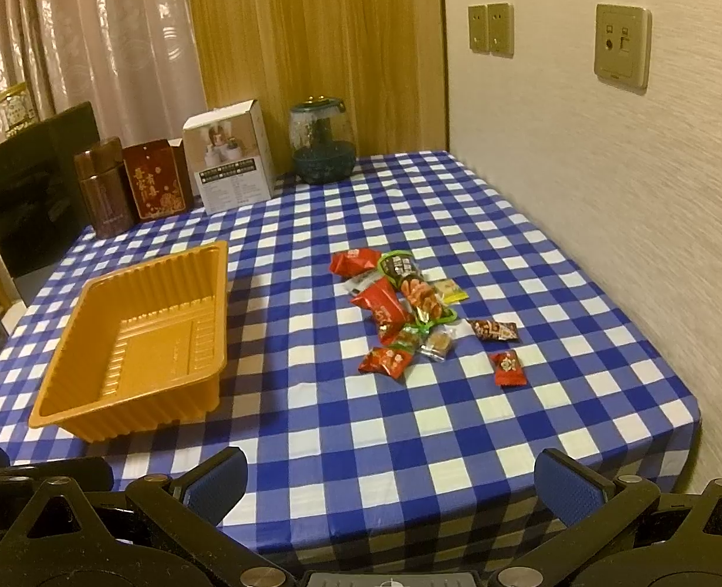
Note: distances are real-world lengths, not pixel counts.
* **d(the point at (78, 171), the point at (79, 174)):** 0.8 cm
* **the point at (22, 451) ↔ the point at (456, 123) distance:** 95.4 cm
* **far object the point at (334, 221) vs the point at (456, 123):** The point at (456, 123)
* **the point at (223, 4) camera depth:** 71.5 cm
